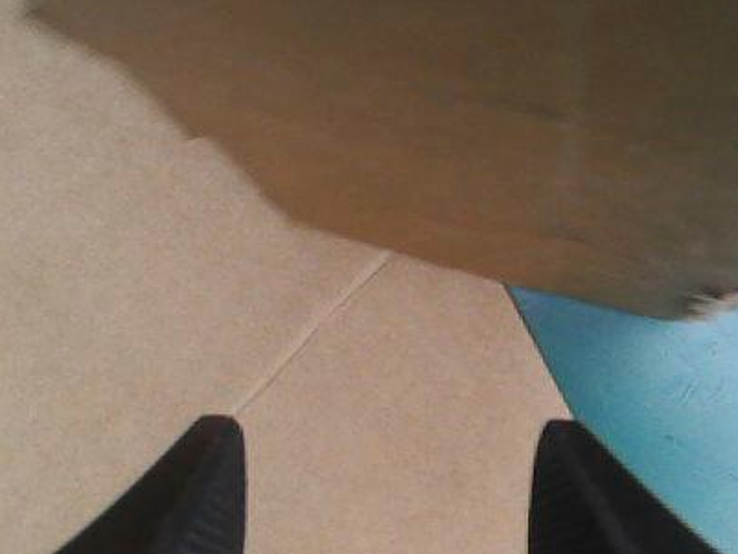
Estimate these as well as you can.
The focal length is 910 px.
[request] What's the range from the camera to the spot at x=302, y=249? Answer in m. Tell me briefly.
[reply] Seen from the camera, the spot at x=302, y=249 lies at a depth of 0.238 meters.
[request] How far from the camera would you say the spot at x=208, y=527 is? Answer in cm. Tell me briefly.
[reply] The spot at x=208, y=527 has a depth from the camera of 10.1 centimeters.
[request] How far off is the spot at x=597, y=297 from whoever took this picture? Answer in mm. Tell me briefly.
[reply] From where the picture was taken, the spot at x=597, y=297 is about 207 millimeters away.
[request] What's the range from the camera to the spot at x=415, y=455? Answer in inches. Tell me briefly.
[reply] In camera coordinates, the spot at x=415, y=455 has a depth of 9.1 inches.
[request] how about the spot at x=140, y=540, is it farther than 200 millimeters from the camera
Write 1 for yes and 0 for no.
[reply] 0
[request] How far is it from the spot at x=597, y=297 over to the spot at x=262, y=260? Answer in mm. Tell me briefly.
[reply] Straight-line distance, the spot at x=597, y=297 to the spot at x=262, y=260: 87 millimeters.
